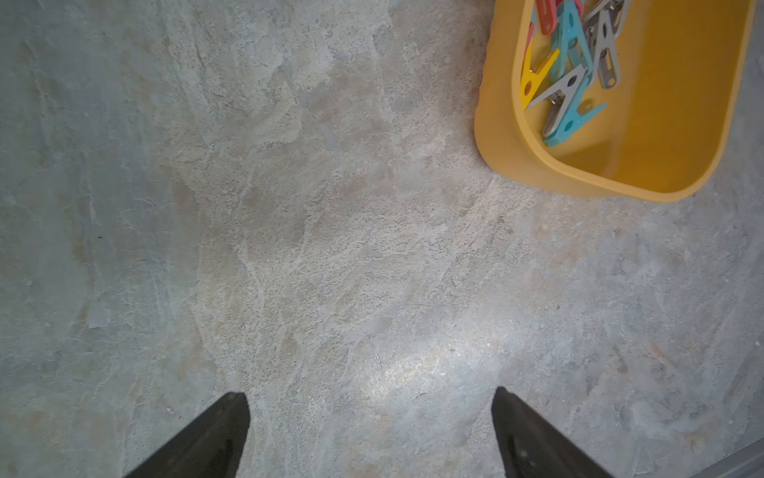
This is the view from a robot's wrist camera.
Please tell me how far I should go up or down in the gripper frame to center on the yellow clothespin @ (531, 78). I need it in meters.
up: 0.10
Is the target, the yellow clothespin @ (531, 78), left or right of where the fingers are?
right
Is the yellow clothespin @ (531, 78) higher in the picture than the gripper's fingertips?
yes
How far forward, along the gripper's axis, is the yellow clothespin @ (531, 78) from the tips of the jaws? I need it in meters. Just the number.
0.19
